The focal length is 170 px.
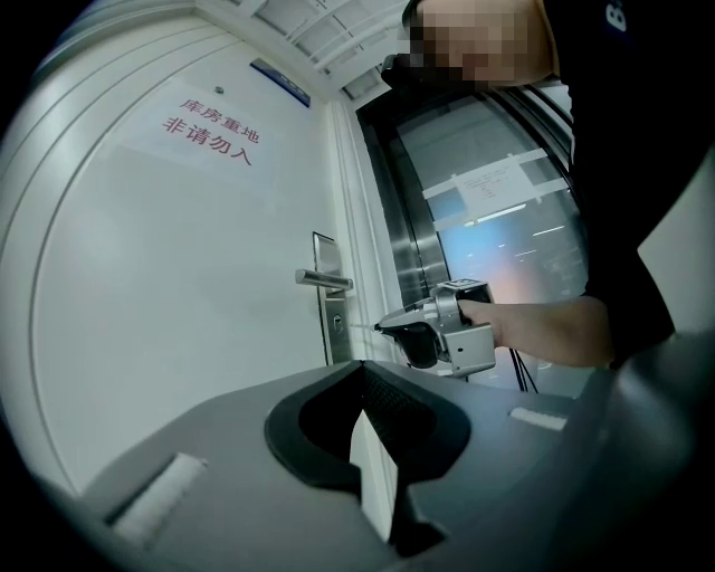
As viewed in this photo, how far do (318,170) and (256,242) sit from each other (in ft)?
1.109

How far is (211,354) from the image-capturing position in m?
0.157

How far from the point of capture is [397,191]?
0.720m

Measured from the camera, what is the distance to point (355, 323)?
38.0 cm

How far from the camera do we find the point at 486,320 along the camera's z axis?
7.63 inches

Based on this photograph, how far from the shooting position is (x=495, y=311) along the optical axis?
0.198m

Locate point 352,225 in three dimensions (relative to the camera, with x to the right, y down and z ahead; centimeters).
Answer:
(-2.0, -16.0, 44.8)

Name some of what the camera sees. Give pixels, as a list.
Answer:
- blue plate (279, 82)

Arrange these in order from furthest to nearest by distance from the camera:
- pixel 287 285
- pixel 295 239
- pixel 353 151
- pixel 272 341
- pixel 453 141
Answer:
1. pixel 453 141
2. pixel 353 151
3. pixel 295 239
4. pixel 287 285
5. pixel 272 341

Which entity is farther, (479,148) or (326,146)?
(479,148)

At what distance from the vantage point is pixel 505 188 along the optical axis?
0.543 metres

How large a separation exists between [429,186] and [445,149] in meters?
0.264

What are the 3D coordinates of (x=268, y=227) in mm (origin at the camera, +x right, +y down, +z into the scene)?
(-164, -101, 273)

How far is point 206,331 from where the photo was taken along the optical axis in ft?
0.523

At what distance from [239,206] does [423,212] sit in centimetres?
75.7

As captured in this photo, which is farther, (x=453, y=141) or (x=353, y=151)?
(x=453, y=141)

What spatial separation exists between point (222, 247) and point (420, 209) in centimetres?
80.8

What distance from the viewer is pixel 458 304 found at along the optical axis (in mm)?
218
